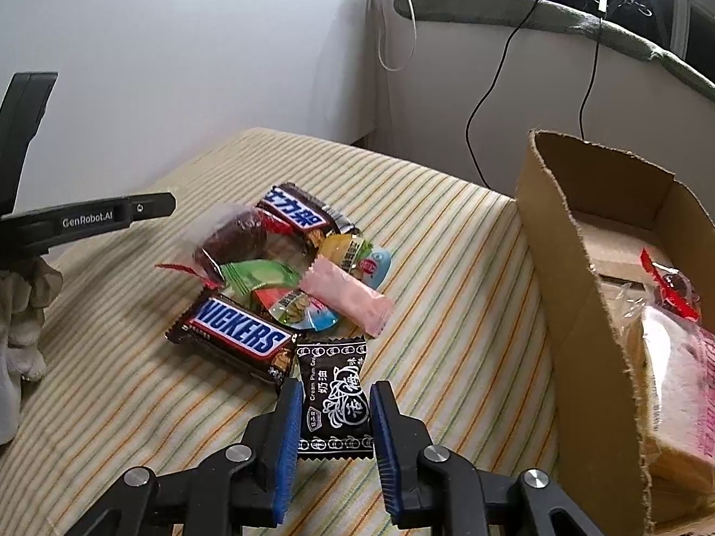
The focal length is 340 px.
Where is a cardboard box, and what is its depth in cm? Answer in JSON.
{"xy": [565, 265], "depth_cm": 13.3}
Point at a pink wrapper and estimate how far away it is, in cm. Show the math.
Position in the image: (347, 296)
Endpoints: (305, 270), (386, 323)
Apparent span = √((386 - 305)² + (323 - 270)²) = 97 px
Real span ≈ 5.0 cm
Distance from the camera = focal length × real span / apparent span = 340 × 5.0 / 97 = 17.5 cm
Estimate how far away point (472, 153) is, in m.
0.481
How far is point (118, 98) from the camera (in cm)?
23.5
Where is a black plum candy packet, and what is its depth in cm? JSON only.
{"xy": [333, 392], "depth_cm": 11.6}
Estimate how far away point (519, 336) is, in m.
0.159
